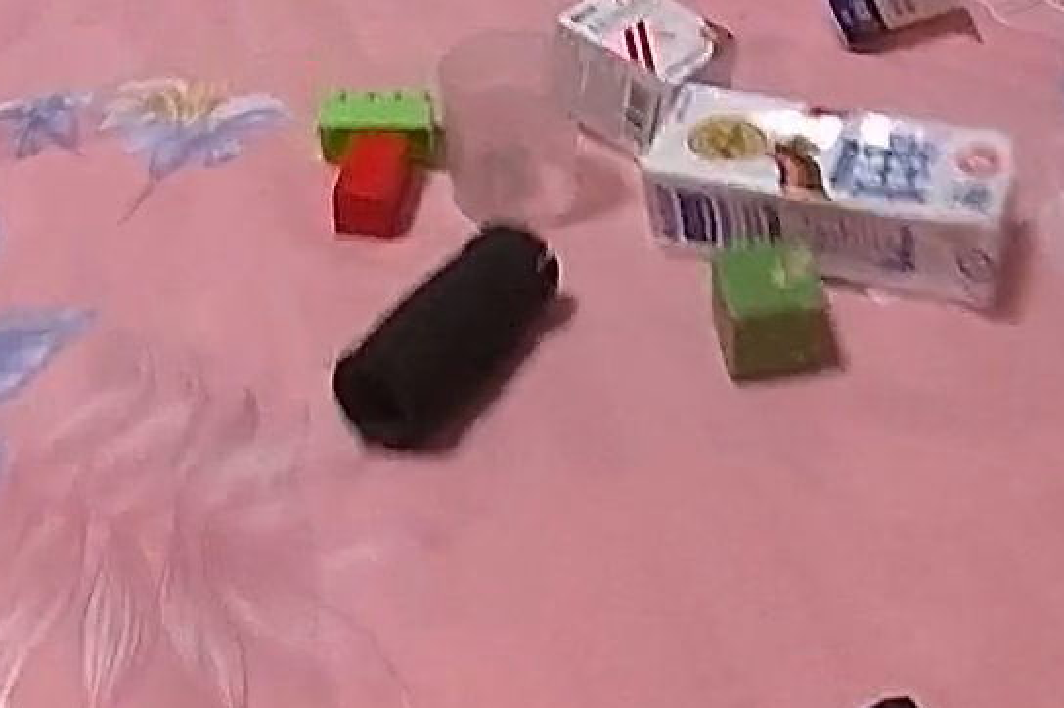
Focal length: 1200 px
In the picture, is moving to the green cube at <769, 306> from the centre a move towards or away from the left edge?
away from

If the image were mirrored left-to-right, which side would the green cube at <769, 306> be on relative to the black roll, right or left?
left

